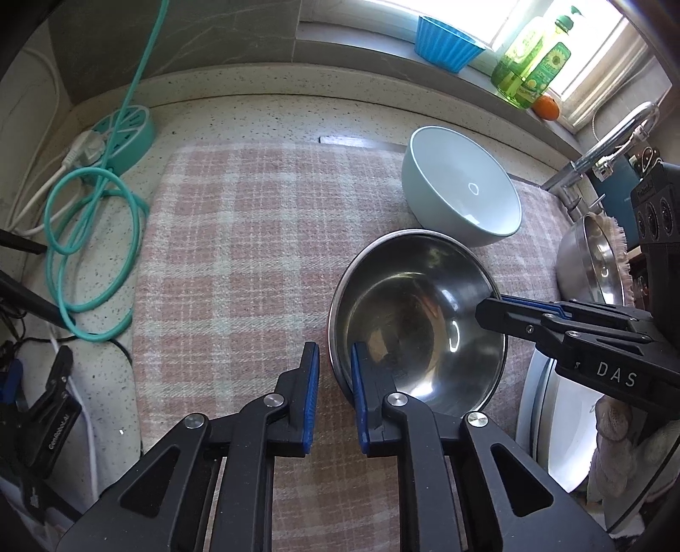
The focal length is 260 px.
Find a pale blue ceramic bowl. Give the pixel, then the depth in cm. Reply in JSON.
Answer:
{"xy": [461, 185], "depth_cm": 20.3}

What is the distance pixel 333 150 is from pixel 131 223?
0.209 metres

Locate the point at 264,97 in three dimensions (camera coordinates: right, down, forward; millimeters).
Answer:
(-95, -248, 278)

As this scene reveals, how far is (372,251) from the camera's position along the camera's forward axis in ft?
0.424

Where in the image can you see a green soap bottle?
(536, 60)

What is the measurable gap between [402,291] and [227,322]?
11.2cm

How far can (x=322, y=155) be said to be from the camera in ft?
0.719

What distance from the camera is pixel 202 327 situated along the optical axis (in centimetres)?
15.0

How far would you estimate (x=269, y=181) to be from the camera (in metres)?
0.196

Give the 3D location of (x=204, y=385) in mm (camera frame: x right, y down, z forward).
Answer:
(-82, 65, 140)

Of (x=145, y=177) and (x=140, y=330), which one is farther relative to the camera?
(x=145, y=177)

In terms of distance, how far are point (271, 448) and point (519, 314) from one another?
5.27 inches

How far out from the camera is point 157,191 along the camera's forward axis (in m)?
0.164

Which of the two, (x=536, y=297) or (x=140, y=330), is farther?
(x=536, y=297)

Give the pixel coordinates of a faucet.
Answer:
(612,140)

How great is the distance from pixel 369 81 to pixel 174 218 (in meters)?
0.304

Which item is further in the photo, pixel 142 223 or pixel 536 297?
pixel 536 297

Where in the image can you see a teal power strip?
(128,136)

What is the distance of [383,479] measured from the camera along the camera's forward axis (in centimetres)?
14.4

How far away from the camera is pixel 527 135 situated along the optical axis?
35.4 cm

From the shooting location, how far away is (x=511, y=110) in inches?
12.45

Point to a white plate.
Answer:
[565,425]

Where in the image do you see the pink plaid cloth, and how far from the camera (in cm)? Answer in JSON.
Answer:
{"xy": [238, 238], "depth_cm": 17.4}
